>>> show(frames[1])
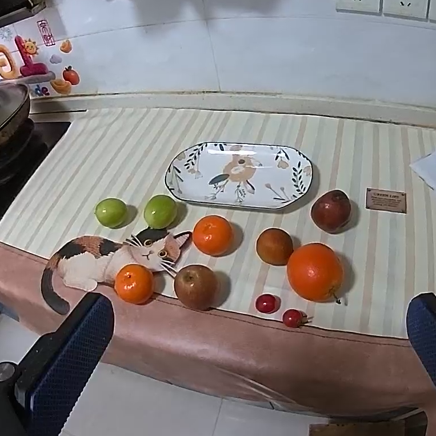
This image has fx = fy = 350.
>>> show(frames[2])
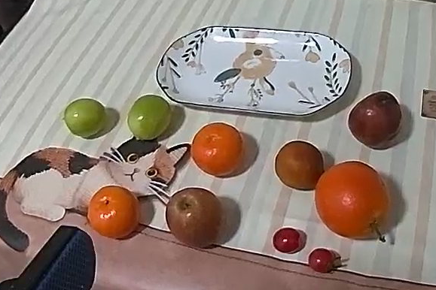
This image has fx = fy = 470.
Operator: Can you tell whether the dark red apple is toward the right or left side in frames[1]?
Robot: Right
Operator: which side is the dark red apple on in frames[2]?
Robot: Right
